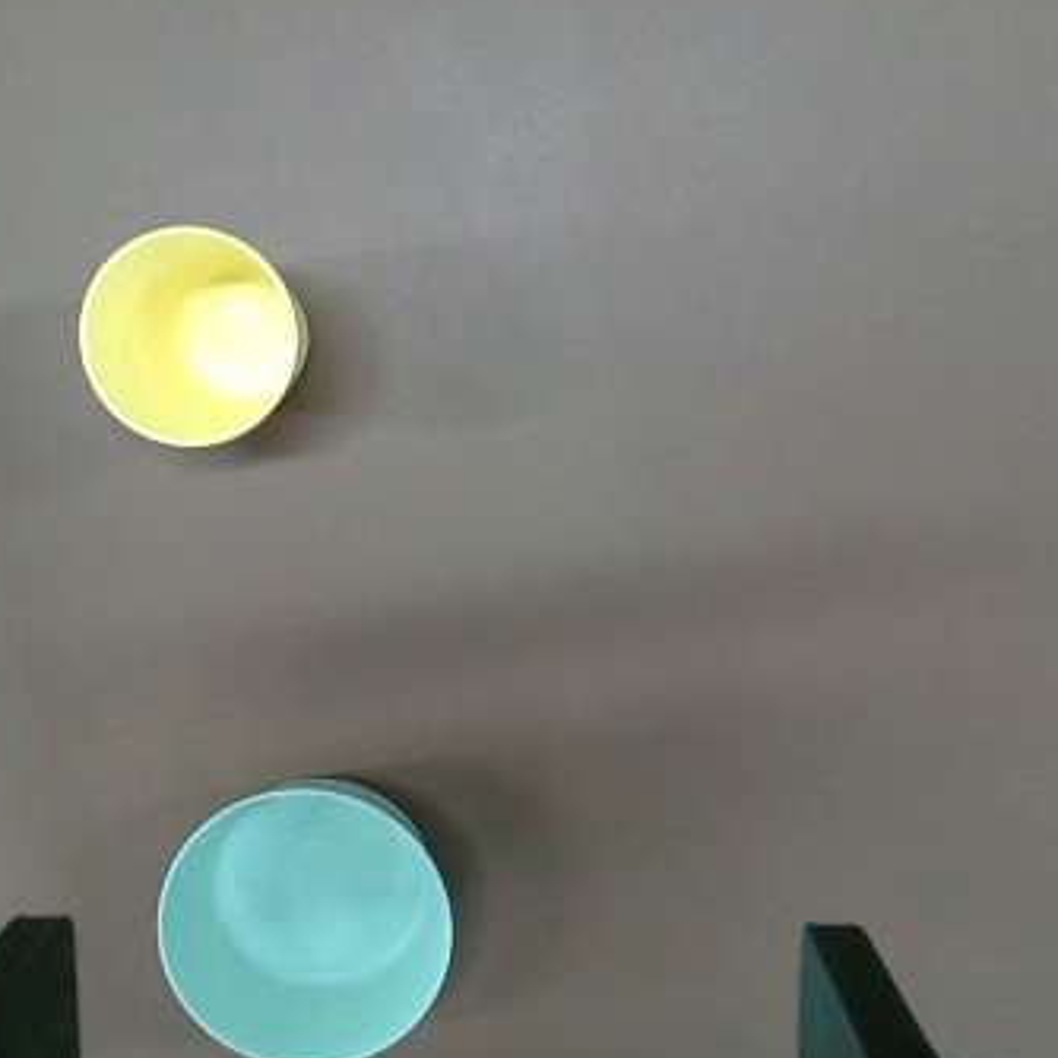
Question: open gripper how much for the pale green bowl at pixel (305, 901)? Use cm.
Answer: 11.8 cm

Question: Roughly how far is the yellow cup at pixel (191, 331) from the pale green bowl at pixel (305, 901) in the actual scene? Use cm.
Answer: 25.4 cm

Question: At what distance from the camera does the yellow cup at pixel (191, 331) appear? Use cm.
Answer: 50.6 cm

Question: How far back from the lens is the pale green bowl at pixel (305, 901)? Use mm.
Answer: 542 mm

